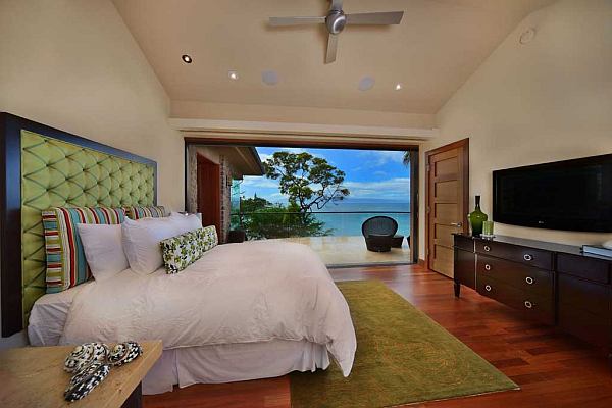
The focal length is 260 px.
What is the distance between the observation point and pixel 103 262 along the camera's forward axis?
1663 mm

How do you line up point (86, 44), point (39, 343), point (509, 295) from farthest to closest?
1. point (509, 295)
2. point (86, 44)
3. point (39, 343)

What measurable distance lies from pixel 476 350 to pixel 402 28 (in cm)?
318

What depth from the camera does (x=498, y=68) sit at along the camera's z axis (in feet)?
9.93

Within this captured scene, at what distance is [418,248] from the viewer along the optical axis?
4711 mm

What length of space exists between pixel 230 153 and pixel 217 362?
4408mm

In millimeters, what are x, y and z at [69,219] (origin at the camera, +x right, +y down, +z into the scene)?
(-1448, 97, 1573)

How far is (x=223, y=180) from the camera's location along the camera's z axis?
570 cm

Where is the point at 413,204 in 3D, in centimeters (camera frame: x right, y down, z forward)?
(201, 1, 479)

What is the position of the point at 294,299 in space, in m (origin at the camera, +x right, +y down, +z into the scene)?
(-0.07, 0.59, 1.57)

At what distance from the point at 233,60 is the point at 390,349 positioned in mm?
3413

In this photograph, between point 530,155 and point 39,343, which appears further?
point 530,155

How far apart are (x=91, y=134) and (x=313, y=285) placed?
6.91ft

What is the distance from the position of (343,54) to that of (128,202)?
2871mm

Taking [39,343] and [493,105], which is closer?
[39,343]

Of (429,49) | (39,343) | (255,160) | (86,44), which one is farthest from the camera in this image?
(255,160)

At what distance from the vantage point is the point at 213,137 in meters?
3.96

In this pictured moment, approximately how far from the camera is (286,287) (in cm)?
162

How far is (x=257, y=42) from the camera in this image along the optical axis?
114 inches

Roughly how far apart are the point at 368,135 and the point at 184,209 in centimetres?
311

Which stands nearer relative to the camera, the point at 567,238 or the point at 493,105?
the point at 567,238

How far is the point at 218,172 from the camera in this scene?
5.48m

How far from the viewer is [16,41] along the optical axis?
1.47m
